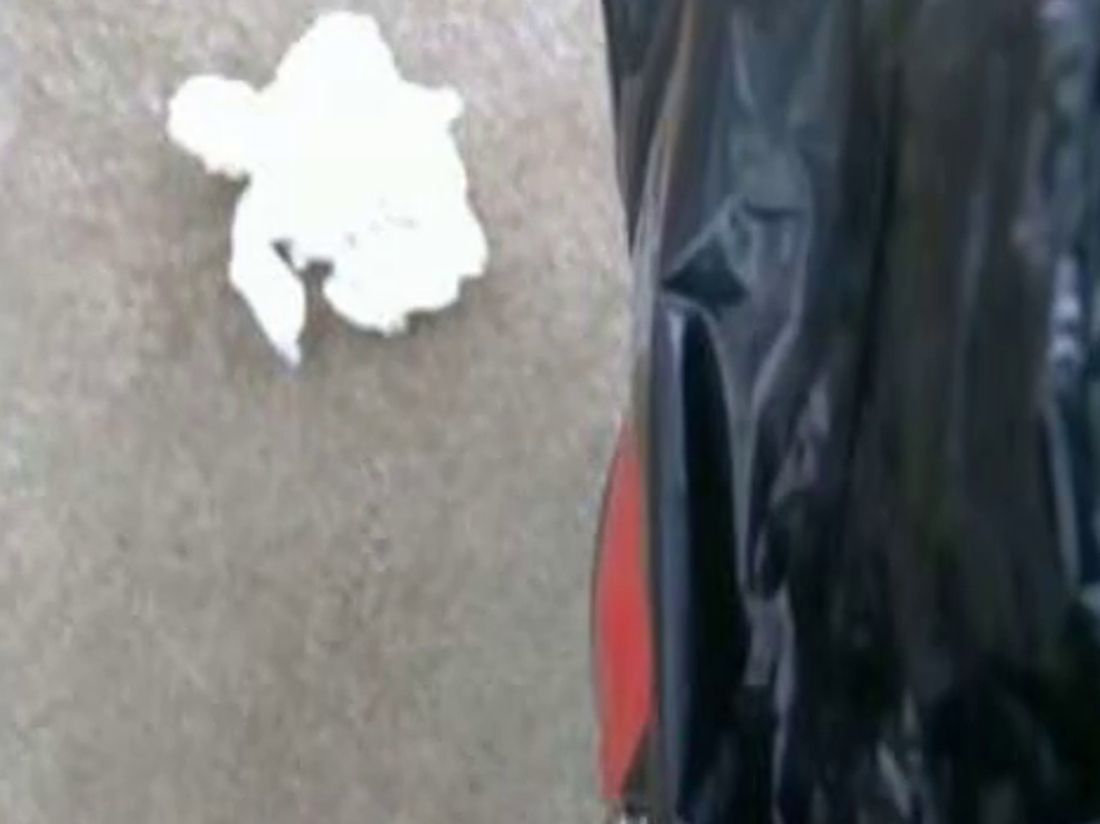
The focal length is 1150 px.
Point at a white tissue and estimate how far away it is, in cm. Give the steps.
Pixel: (345, 157)
Edge pixels: (235, 225), (451, 135)
Size in the image = sqrt((451 - 235)^2 + (225 - 135)^2) = 234 px
True size: about 6.9 cm
Distance from the camera = focal length * true size / size in the image = 1150 * 6.9 / 234 = 33.9 cm
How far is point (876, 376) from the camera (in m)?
0.10
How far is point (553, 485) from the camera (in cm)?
38.6
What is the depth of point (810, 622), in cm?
10.1
